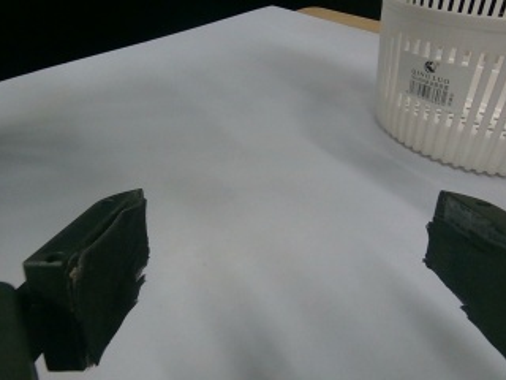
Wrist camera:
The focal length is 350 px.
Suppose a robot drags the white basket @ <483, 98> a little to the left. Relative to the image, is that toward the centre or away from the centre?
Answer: Toward the centre.
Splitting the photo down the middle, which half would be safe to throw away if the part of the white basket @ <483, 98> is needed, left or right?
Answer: Left.
